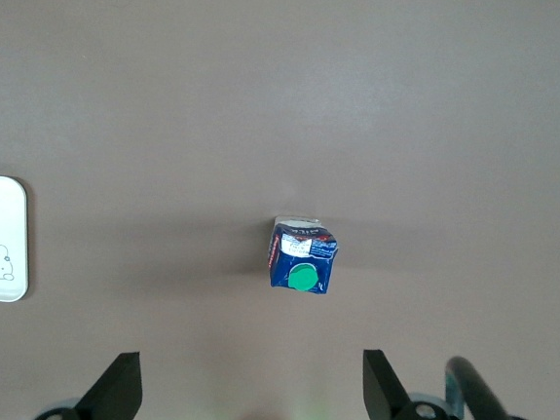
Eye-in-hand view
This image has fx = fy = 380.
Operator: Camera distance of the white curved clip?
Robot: Not in the image
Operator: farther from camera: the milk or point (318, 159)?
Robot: Point (318, 159)
